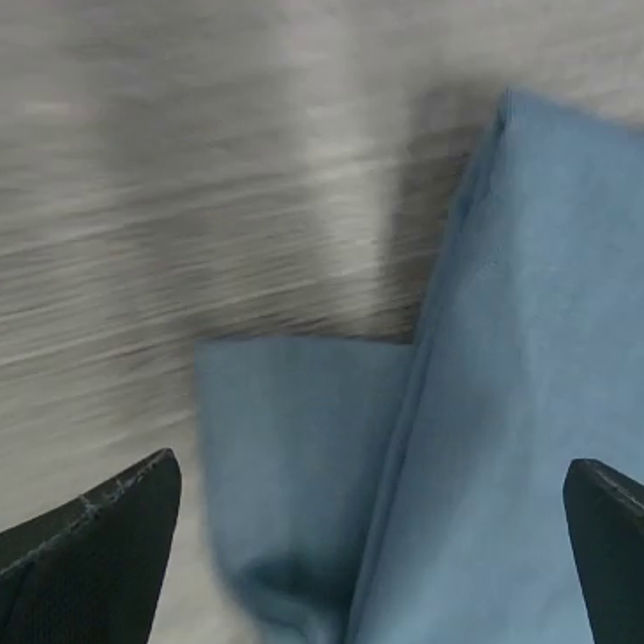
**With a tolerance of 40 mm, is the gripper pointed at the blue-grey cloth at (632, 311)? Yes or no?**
No

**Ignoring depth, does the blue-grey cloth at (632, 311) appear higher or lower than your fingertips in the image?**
Higher

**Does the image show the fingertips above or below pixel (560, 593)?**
Above

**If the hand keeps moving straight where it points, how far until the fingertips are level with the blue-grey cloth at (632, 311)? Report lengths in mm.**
48 mm

